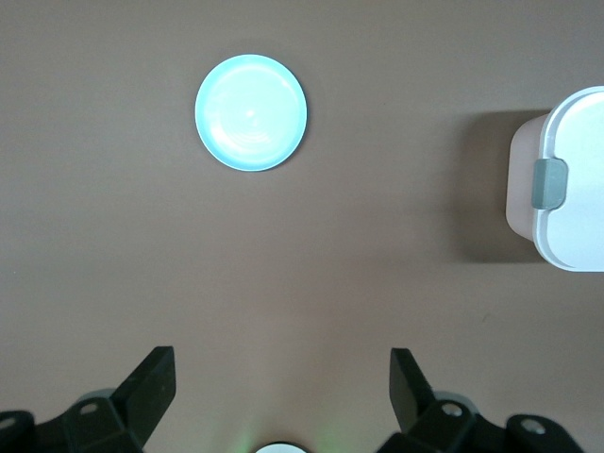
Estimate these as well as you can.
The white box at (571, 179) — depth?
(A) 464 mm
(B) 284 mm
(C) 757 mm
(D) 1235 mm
A

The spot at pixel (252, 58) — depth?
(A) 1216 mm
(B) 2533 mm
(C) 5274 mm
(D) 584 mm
D

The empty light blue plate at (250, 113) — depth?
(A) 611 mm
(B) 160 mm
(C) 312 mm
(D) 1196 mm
A

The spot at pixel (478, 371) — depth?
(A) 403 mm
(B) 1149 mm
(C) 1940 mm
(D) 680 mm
D

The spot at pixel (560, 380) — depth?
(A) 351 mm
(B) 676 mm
B

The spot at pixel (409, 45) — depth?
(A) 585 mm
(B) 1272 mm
A

